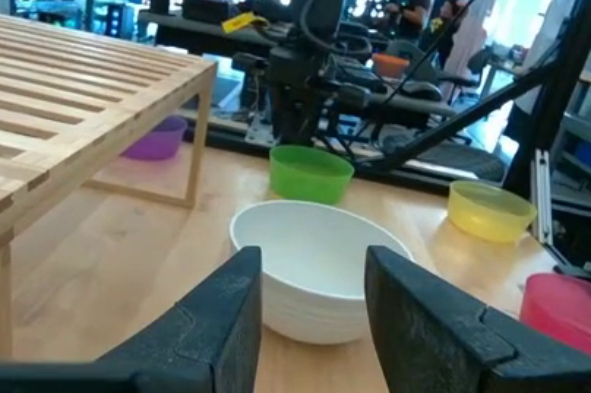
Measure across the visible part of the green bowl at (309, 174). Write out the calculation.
Actual size ≈ 10.0 cm
Opposite edges: (271, 169), (348, 180)
Size in the image = √((348 − 271)² + (180 − 169)²) = 78 px
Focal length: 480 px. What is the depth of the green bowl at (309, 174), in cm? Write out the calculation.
Distance from the camera = focal length × actual size ÷ size in the image = 480 × 10.0 ÷ 78 = 61.5 cm
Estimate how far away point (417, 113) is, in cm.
116.9
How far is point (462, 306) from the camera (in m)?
0.074
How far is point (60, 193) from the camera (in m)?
0.196
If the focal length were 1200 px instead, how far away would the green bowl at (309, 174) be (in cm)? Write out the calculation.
Distance from the camera = focal length × actual size ÷ size in the image = 1200 × 10.0 ÷ 78 = 153.8 cm
